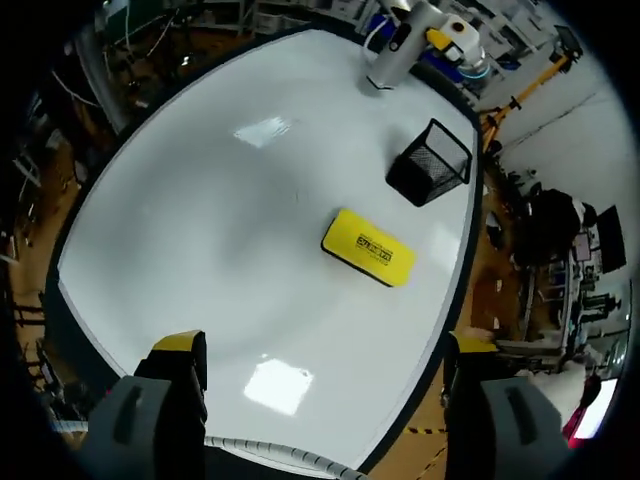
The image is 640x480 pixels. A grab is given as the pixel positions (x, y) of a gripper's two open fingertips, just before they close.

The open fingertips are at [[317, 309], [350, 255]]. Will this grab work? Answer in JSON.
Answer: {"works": false, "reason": "finger_hits_object"}

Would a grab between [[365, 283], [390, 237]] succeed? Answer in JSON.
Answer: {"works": true}

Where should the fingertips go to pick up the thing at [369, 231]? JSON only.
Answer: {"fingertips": [[342, 277], [368, 217]]}

